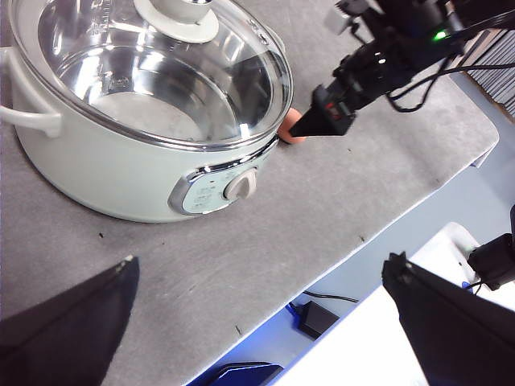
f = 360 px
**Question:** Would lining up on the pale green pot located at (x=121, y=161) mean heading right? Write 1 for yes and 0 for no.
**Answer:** 0

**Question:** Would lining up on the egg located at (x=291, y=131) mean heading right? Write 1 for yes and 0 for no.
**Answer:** 1

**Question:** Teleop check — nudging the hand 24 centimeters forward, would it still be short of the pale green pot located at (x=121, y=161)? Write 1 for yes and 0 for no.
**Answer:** 0

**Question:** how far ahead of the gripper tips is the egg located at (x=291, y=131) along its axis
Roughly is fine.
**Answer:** 38 centimeters

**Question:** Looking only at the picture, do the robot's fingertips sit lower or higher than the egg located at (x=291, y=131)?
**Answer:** lower

